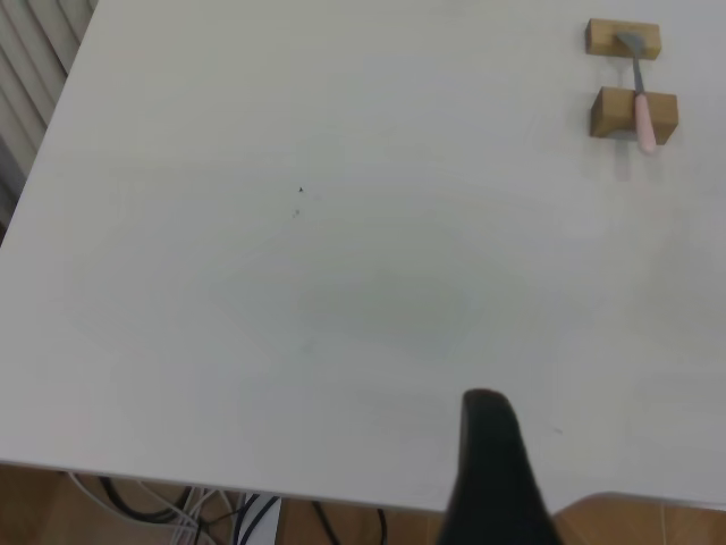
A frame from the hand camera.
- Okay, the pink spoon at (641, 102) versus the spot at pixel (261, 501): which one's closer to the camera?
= pink spoon at (641, 102)
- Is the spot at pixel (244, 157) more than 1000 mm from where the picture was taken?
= no
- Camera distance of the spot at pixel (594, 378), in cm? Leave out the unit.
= 48.5
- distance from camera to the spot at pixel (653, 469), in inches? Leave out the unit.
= 18.0
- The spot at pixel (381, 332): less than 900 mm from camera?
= yes
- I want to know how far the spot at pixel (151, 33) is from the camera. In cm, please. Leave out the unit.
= 62.4
